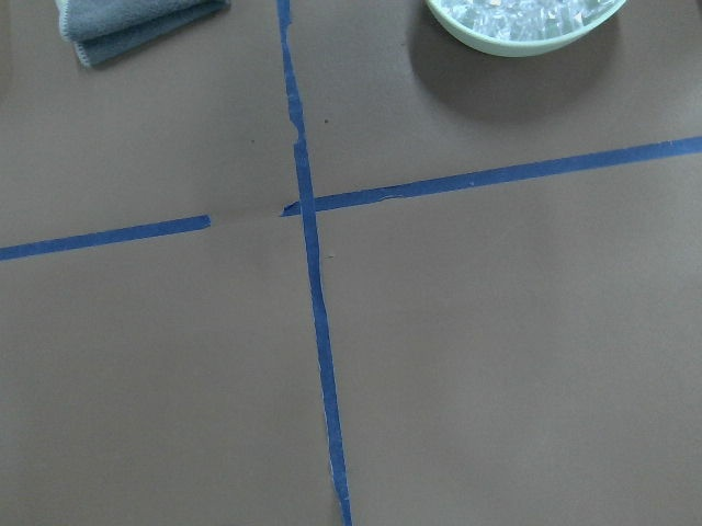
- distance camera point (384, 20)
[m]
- 0.354 m
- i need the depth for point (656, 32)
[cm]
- 32.8 cm
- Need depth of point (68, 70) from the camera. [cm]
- 38.7 cm
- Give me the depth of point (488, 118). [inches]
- 13.4 in
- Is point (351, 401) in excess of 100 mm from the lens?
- yes
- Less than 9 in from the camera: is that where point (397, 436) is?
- no
